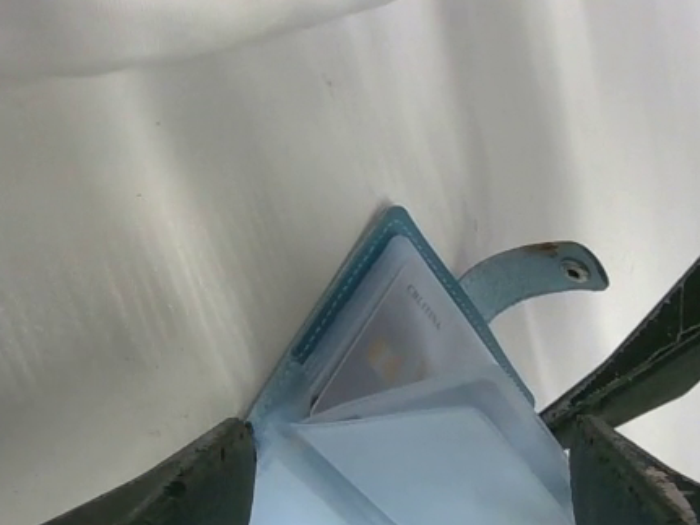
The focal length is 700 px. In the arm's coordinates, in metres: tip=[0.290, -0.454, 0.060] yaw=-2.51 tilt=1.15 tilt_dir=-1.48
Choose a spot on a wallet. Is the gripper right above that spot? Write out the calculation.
Wallet: pixel (414, 473)
Where the gripper would land: (340, 426)
Error right in the picture: about 0.021 m
Error up in the picture: about -0.013 m
Picture right, in the arm's axes = (cos(yaw), sin(yaw)) = (cos(-2.51), sin(-2.51)) = (-0.807, -0.590)
Picture up, in the arm's axes = (-sin(yaw), cos(yaw)) = (0.590, -0.807)
Move = error right * picture right + error up * picture up = 0.021 * (-0.807, -0.590) + (-0.013) * (0.590, -0.807) = (-0.025, -0.002) m
New position = tip + move = (0.290, -0.454) + (-0.025, -0.002) = (0.265, -0.456) m
Length of the move = sqrt((-0.025)^2 + (-0.002)^2) = 0.025 m
Lined up (within 0.02 m)? 0.025 >= 0.02, so no
